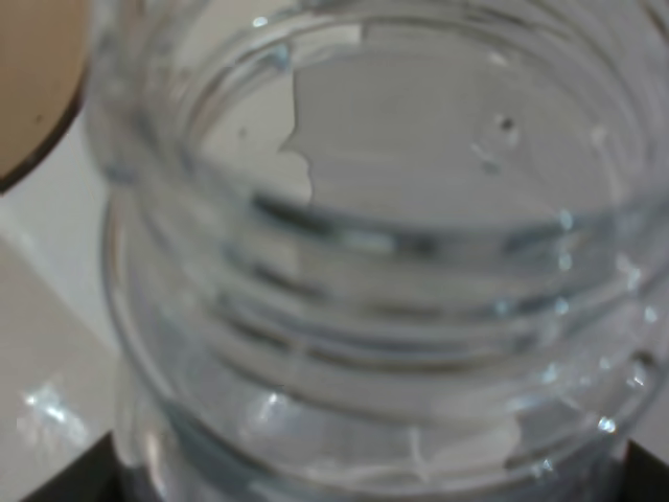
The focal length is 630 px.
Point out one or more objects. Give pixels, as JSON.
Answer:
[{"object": "clear bottle", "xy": [397, 263]}]

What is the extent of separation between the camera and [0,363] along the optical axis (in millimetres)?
191
